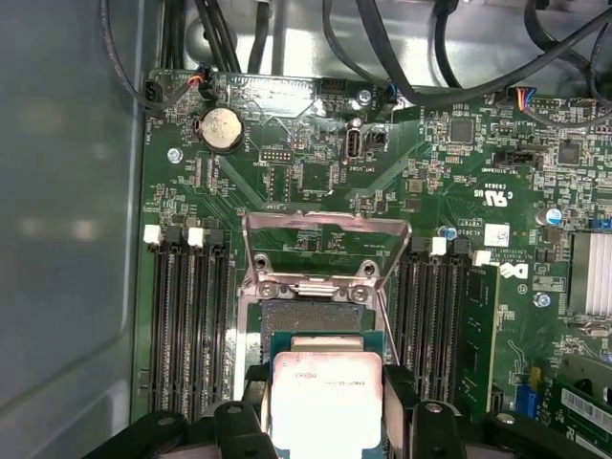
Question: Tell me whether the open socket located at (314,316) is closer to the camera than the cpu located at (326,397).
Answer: No

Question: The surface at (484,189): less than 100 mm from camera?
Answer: No

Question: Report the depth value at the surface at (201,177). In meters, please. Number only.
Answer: 0.194

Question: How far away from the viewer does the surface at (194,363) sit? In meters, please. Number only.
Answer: 0.194

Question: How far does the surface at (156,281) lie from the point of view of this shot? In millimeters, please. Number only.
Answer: 192

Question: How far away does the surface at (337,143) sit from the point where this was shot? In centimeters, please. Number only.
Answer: 19.6

